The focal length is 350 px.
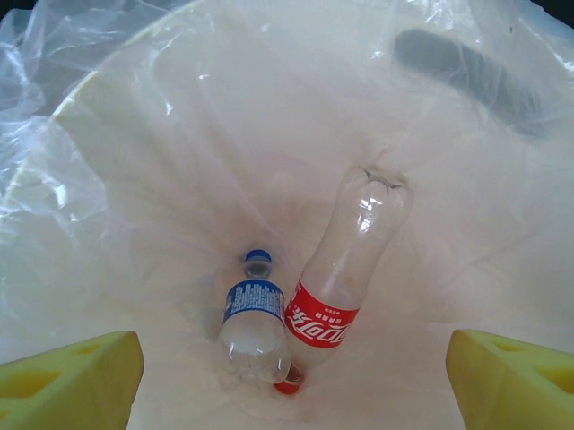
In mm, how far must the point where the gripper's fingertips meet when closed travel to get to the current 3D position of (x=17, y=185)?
144

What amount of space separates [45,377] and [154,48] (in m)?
0.15

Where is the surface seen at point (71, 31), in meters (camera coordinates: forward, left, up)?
(0.155, 0.097, 0.084)

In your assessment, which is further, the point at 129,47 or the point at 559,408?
the point at 129,47

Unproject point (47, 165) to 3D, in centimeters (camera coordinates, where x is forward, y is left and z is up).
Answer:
(16.2, 11.2, 2.5)

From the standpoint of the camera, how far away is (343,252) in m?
0.30

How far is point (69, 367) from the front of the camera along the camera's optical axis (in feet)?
0.23

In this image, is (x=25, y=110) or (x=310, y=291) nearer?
(x=25, y=110)

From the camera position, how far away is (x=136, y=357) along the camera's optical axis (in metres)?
0.09

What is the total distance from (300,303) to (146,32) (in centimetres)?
23.4

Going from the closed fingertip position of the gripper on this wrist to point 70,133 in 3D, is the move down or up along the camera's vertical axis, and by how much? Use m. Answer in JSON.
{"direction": "up", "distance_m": 0.076}

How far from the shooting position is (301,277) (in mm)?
309

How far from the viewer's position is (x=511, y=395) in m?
0.07

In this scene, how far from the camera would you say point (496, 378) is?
72 millimetres

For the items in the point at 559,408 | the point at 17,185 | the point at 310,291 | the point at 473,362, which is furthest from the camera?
the point at 310,291

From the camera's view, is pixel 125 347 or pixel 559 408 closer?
pixel 559 408

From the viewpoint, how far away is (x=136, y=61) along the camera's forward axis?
17.0 cm

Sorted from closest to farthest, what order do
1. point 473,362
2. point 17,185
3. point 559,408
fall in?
point 559,408
point 473,362
point 17,185

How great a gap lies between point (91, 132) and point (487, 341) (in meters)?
0.19

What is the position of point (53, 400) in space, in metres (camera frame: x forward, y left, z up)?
(0.061, 0.041, -0.032)

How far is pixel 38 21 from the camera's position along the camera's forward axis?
146 mm

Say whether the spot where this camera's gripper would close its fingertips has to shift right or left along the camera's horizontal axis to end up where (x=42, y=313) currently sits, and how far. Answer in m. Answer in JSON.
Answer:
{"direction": "left", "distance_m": 0.120}

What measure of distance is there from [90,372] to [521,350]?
92mm

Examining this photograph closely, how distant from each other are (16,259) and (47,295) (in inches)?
0.93

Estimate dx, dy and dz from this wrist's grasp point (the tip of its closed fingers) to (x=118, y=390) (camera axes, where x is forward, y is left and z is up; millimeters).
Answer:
(-11, 41, -6)

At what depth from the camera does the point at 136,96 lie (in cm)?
17.8

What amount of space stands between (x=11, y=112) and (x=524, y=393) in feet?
0.68
